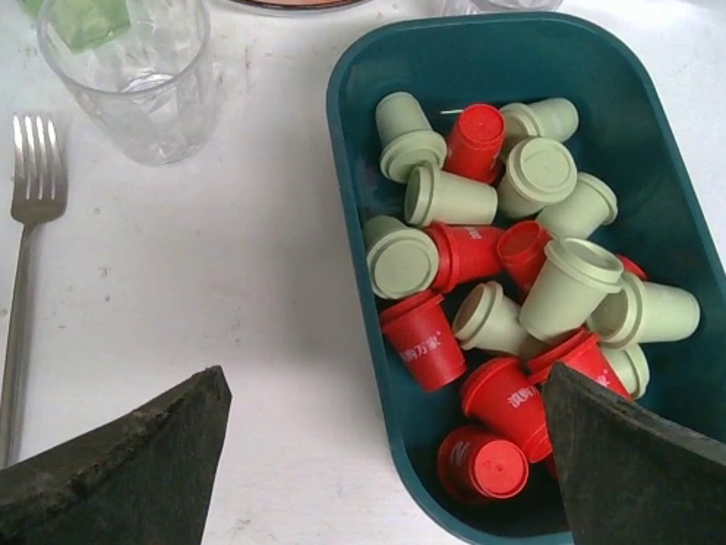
Prompt: Check whether the distance from the camera to the surface at [76, 13] exceeds 400 millimetres. Return a boolean.
Response: False

Prompt: What's the distance to the surface at [725, 490] from the camera position in mm?
Response: The surface at [725, 490] sits about 73 millimetres away.

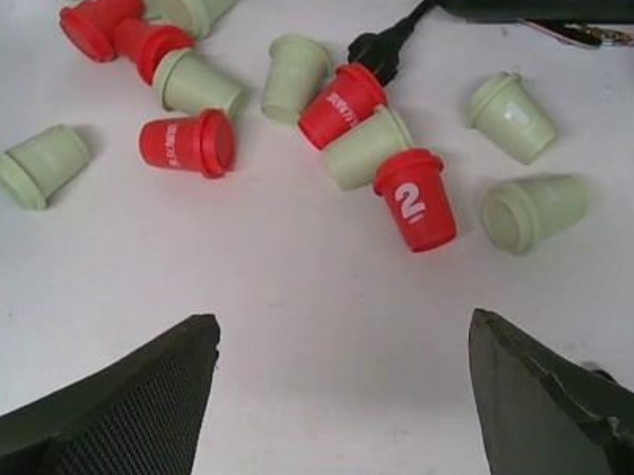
Prompt: Check whether the distance from the camera to the surface at [172, 129] exceeds 130 millimetres. Return a boolean.
Response: True

Prompt: What's the distance to the surface at [342, 106] from the camera position in mm?
Response: The surface at [342, 106] sits about 319 millimetres away.

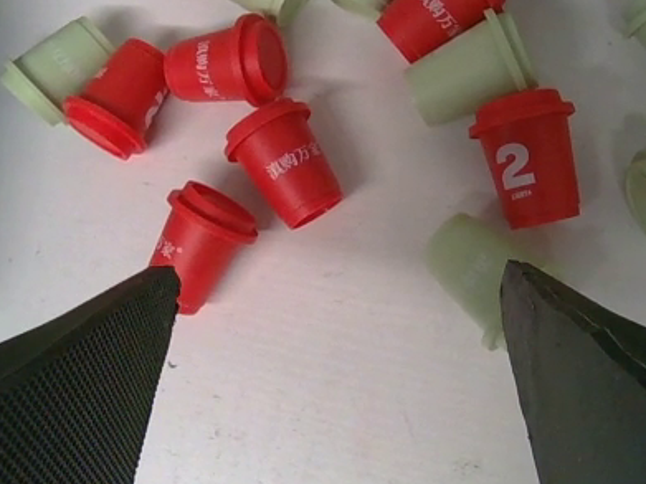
Prompt: Check whether the distance from the camera to the surface at [641, 337] exceeds 40 millimetres. Return a boolean.
Response: True

Prompt: What's the distance to the surface at [479, 298] from the camera position in mm?
Response: The surface at [479, 298] sits about 208 millimetres away.

